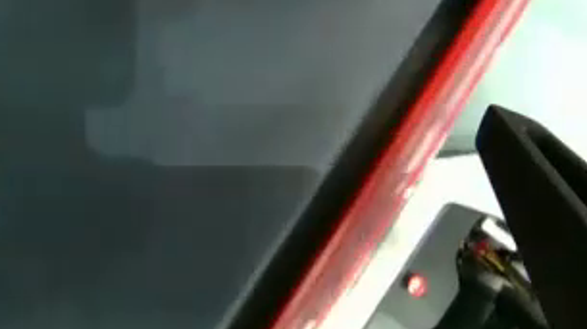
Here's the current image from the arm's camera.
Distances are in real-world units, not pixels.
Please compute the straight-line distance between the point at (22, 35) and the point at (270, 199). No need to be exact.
79mm.
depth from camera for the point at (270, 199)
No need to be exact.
165mm.
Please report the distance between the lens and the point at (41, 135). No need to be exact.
155mm.
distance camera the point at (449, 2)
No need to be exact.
180mm.
